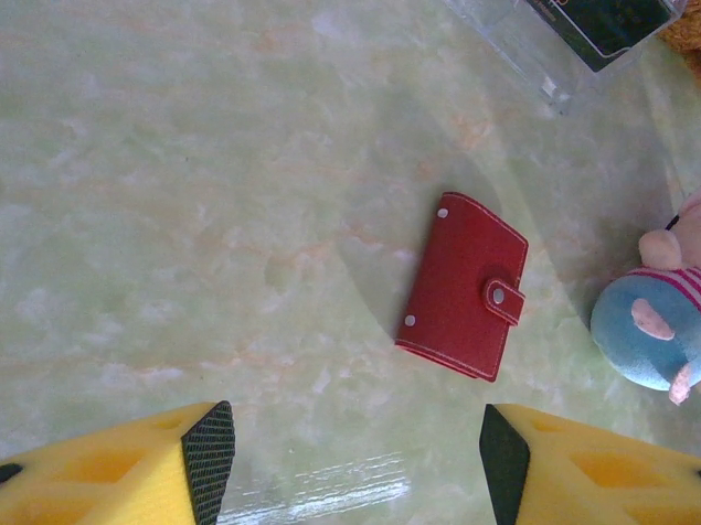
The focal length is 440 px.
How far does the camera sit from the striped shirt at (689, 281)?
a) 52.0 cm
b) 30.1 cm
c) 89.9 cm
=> b
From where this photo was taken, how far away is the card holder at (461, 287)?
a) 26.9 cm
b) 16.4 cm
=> a
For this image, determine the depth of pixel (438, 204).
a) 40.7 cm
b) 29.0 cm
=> b
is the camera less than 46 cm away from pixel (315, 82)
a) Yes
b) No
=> a
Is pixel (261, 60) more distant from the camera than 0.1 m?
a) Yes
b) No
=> a
